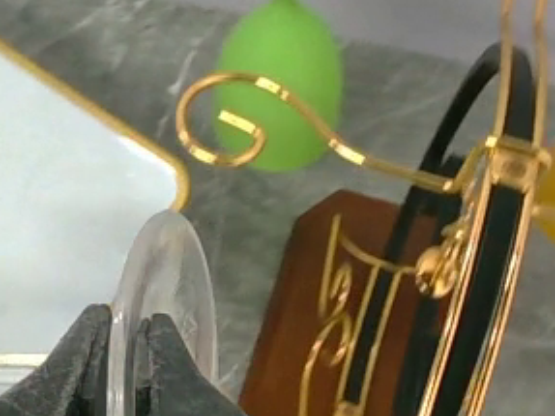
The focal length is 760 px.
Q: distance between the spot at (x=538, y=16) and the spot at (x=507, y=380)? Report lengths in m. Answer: 0.276
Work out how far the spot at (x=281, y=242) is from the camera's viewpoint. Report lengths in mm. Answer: 580
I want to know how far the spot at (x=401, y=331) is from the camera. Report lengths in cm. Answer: 53.1
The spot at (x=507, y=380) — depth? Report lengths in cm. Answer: 54.7
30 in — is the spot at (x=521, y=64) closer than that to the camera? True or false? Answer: True
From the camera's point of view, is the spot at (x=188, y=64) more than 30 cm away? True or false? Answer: True
